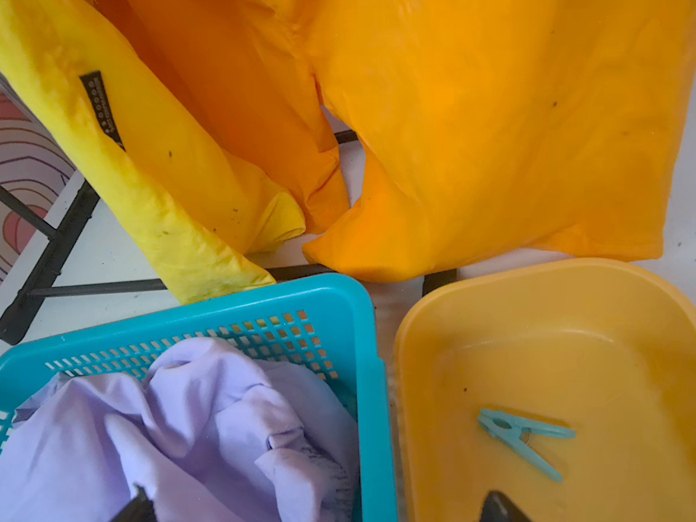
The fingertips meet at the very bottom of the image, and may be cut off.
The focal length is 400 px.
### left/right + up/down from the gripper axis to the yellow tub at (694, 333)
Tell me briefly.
You'd move 7.9 inches to the right and 1.1 inches down.

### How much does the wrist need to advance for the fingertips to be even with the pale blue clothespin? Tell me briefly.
5.4 inches or so.

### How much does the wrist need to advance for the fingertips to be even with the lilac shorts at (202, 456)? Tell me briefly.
4.8 inches or so.

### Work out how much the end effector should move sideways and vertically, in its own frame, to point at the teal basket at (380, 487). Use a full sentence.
The gripper should go 1.1 inches to the right and 3.1 inches down.

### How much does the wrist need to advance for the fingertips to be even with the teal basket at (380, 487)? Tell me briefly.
2.7 inches or so.

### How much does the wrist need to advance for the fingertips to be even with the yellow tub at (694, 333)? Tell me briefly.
4.7 inches or so.

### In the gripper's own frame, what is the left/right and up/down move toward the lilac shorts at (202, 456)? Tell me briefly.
Shift 3.1 inches to the left and 4.7 inches down.

